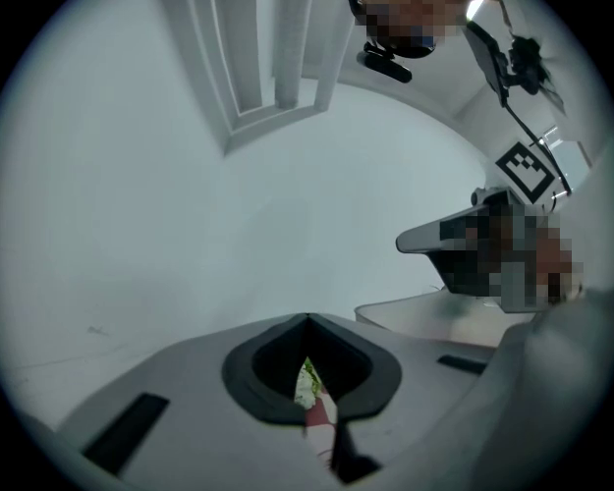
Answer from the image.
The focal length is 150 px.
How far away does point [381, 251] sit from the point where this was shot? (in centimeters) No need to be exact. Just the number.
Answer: 57
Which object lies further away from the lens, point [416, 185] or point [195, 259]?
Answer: point [416, 185]
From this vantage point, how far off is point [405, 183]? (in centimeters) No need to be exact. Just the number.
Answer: 66
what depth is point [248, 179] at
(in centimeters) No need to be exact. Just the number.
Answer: 56
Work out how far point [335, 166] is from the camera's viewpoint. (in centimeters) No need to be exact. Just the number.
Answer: 62
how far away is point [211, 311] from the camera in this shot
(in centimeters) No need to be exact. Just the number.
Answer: 45
